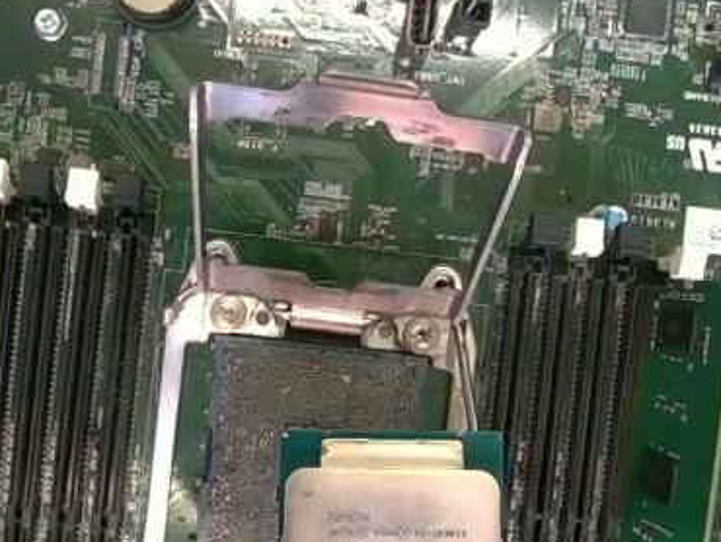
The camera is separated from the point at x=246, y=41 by 19cm.
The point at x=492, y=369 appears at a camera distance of 19cm.
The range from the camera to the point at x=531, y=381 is 19cm.
